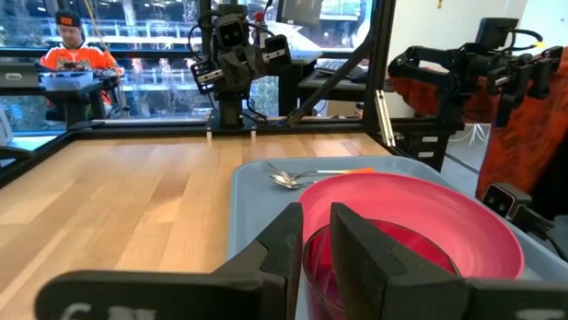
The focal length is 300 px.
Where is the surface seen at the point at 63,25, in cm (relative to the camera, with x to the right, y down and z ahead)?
(-154.5, -94.4, 209.8)

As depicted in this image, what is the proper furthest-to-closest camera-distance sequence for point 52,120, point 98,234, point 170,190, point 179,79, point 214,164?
point 179,79 → point 52,120 → point 214,164 → point 170,190 → point 98,234

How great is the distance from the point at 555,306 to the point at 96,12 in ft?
11.78

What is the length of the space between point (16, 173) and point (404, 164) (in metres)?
0.69

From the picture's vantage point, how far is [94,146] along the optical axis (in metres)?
0.67

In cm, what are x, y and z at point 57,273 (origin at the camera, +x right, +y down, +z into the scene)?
(-23.9, 12.0, 31.3)

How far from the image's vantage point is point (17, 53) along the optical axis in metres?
2.75

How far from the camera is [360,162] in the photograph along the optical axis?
583 millimetres

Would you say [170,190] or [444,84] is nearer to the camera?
[170,190]

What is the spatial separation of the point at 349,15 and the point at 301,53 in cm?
224.2

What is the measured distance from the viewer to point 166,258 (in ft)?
1.11

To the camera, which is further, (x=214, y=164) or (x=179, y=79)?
(x=179, y=79)

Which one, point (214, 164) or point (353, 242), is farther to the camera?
point (214, 164)

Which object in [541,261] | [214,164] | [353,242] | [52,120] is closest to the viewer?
[353,242]

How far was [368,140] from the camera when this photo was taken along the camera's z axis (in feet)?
2.49

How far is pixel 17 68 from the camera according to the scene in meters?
1.62

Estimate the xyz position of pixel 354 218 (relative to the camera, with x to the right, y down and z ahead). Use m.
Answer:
(0.021, 0.017, 0.087)

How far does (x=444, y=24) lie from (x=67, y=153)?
335.2 centimetres

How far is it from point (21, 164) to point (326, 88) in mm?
650

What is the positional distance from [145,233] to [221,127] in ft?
1.35

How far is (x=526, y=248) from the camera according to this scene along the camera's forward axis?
1.113 ft

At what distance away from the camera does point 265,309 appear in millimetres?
41

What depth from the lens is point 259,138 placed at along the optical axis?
74.3 centimetres
